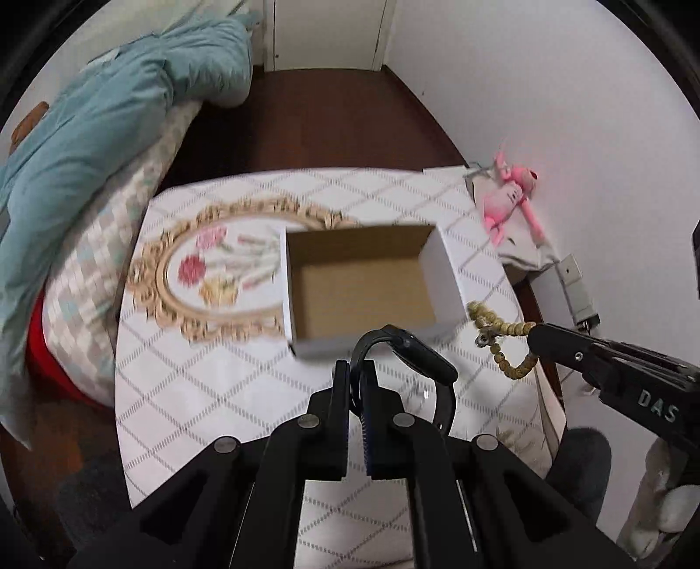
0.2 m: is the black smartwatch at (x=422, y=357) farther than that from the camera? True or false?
False
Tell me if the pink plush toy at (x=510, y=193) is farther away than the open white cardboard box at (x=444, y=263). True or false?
True
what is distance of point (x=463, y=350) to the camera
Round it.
0.31 m
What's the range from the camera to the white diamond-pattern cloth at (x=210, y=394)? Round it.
0.25 m
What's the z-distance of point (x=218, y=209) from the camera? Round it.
0.35 m
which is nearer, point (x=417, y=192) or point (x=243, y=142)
Point (x=417, y=192)
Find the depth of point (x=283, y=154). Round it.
1.03 m
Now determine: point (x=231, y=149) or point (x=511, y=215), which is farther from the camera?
Point (x=231, y=149)
